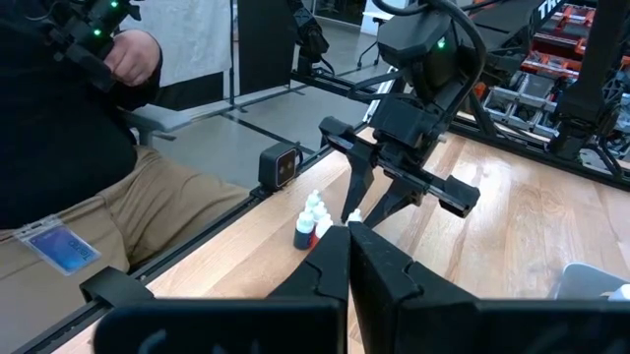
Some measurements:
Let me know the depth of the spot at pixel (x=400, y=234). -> 38.3cm
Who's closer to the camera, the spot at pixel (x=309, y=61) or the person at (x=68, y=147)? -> The person at (x=68, y=147)
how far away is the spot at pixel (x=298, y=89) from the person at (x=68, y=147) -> 285.6cm
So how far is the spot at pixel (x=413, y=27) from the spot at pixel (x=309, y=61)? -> 55.6cm
